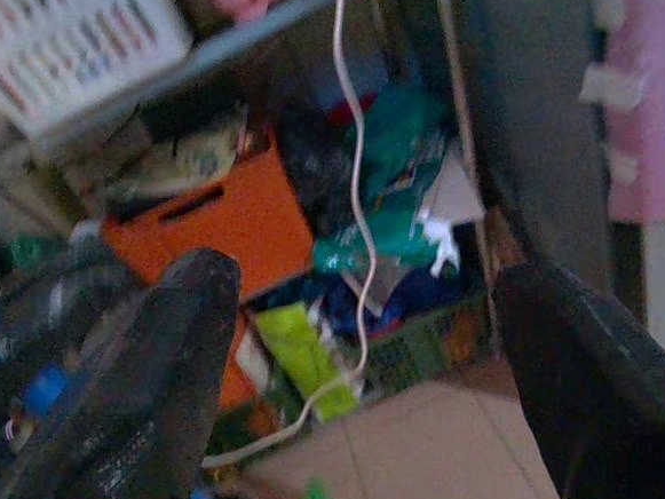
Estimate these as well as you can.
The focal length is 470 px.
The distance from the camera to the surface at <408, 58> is 94 cm.
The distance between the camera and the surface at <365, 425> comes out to 101 cm.
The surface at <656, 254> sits 56 cm from the camera.
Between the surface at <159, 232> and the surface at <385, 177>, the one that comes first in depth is the surface at <159, 232>.
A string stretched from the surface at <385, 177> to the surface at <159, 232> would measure 37 cm.
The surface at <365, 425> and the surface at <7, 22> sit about 92 cm from each other.
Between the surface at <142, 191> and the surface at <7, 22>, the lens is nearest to the surface at <7, 22>.
